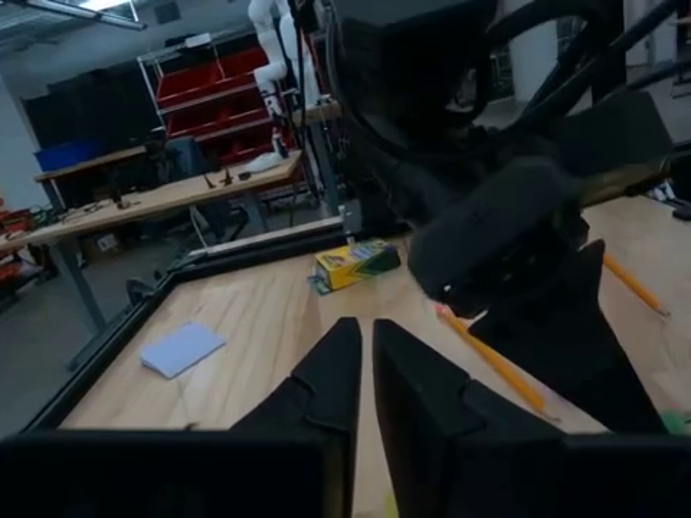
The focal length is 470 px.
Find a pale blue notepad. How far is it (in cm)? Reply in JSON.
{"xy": [180, 350], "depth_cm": 57.3}
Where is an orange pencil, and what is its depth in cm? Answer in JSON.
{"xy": [622, 274], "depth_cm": 46.0}
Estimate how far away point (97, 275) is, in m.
4.08
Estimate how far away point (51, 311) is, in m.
3.91
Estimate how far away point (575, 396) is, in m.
0.18
